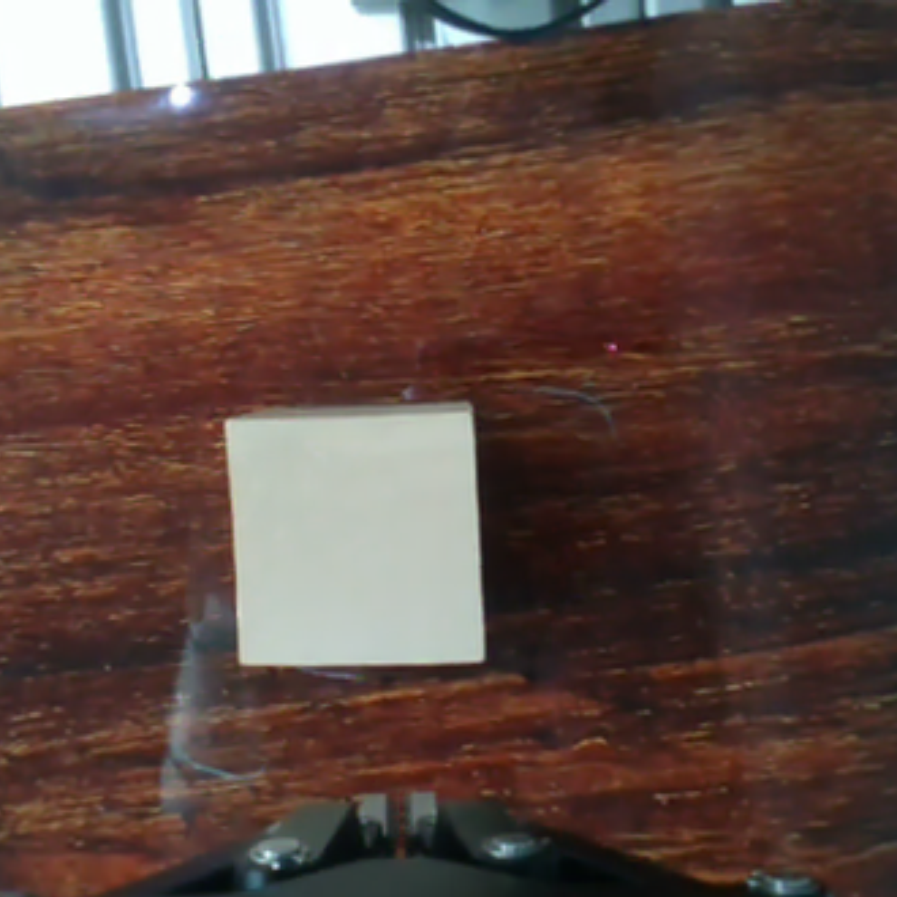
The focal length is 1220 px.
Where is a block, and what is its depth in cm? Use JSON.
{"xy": [352, 477], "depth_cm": 28.4}
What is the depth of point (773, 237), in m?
0.337
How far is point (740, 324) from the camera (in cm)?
33.9
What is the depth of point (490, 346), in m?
0.342
